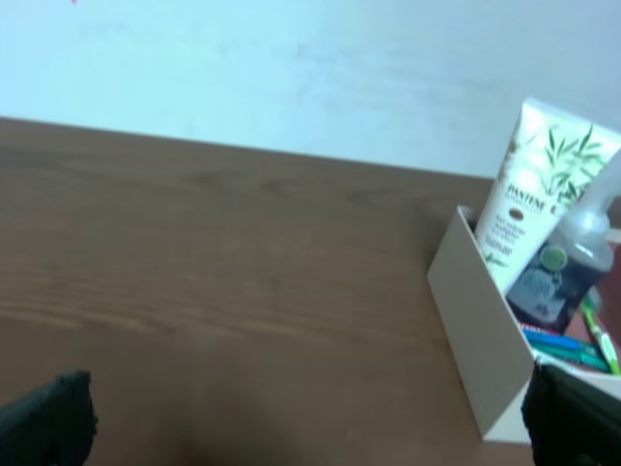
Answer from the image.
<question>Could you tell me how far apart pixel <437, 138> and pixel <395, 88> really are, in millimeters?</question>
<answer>106 mm.</answer>
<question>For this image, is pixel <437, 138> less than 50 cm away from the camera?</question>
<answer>No.</answer>
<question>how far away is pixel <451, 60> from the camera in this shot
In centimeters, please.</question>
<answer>60.6 cm.</answer>
